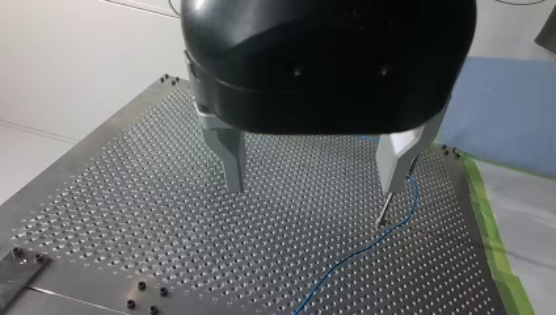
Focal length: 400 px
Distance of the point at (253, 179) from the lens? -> 78.3 cm.
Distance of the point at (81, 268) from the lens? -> 54.0 cm.
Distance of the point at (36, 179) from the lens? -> 66.7 cm.
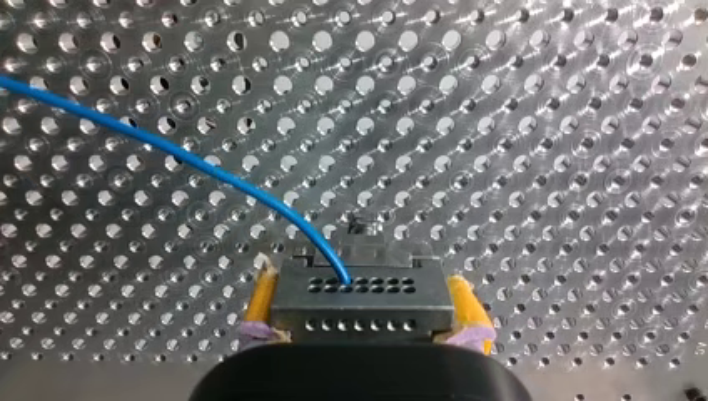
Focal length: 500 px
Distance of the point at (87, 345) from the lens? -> 30.2 cm.
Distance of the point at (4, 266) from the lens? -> 28.0 cm.
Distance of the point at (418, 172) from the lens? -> 26.0 cm.
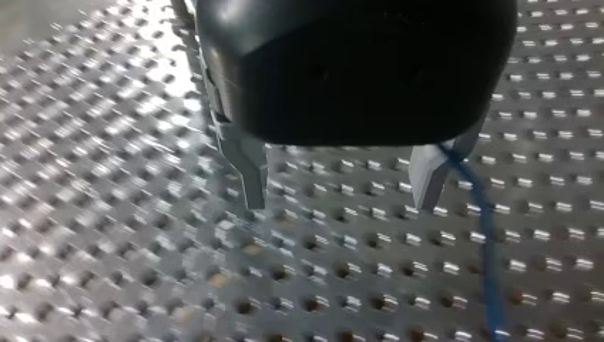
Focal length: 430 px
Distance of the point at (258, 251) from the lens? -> 19.5 cm.
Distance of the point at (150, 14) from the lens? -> 29.4 cm.
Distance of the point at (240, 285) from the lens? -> 18.6 cm.
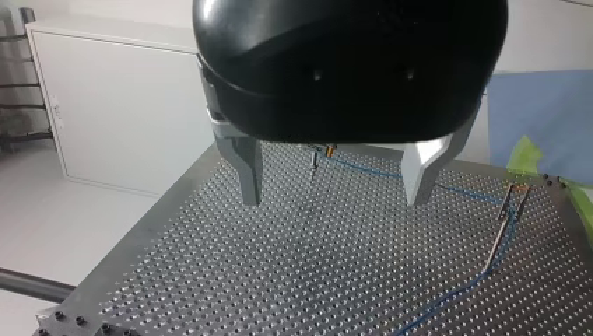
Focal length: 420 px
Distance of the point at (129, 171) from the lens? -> 192.0 cm.
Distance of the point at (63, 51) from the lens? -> 166.6 cm.
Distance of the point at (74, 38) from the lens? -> 162.3 cm.
